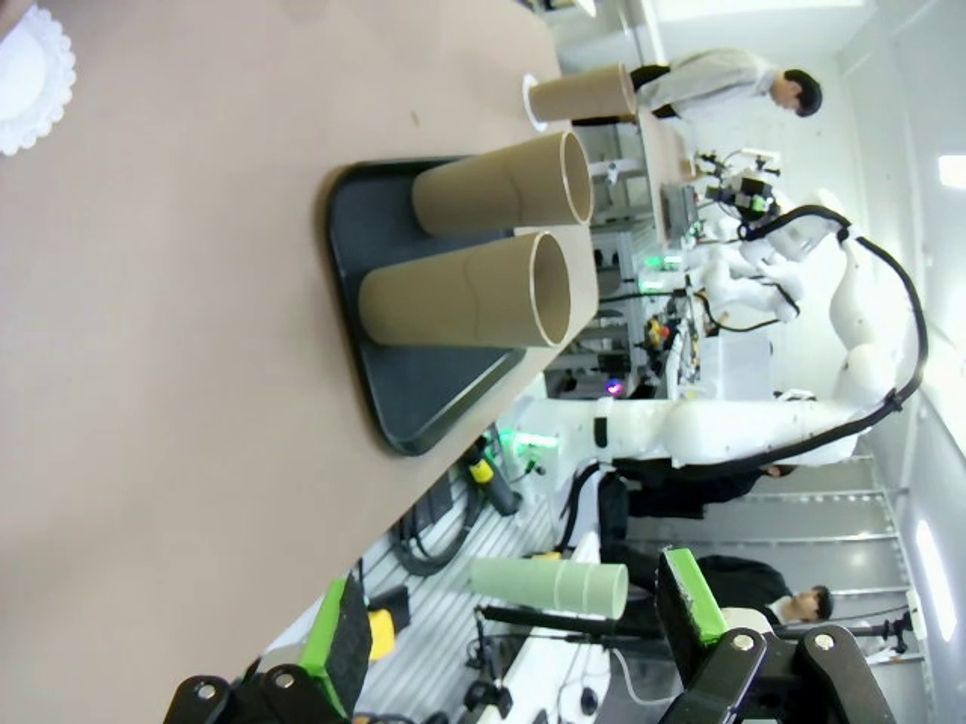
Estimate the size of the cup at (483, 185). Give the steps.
Real span ≈ 16.9 cm
Edge pixels: (413, 191), (589, 176)
Apparent span = √((589 − 413)² + (191 − 176)²) = 177 px
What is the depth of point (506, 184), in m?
0.456
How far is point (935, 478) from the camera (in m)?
2.859
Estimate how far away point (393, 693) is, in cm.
67.8
